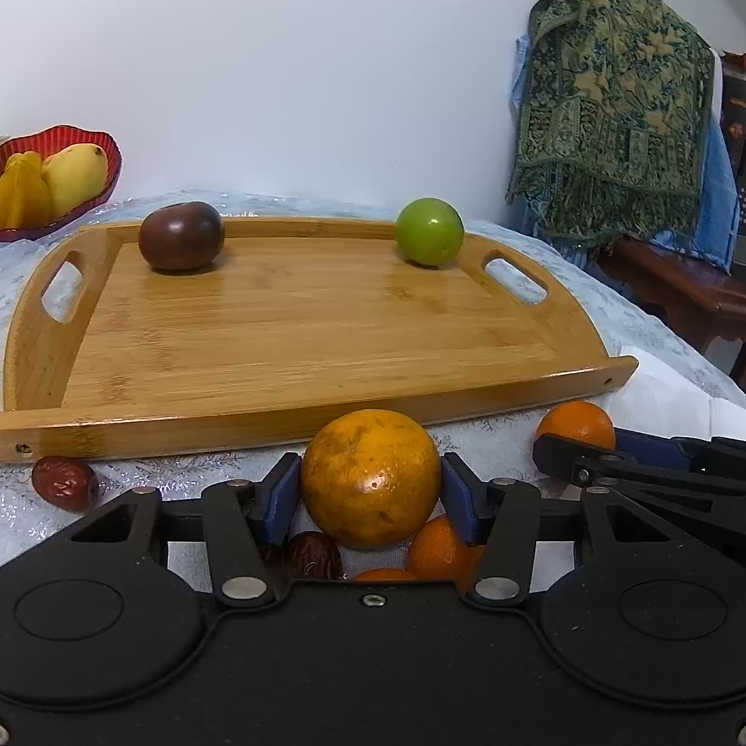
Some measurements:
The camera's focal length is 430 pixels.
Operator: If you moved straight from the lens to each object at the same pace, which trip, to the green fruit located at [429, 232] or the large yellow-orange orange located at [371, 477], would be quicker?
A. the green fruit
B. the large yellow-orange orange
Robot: B. the large yellow-orange orange
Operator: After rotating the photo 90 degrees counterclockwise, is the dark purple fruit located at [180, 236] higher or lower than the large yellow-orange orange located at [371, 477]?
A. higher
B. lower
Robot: B. lower
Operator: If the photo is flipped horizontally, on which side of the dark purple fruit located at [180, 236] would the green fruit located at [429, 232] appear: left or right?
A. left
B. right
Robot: A. left
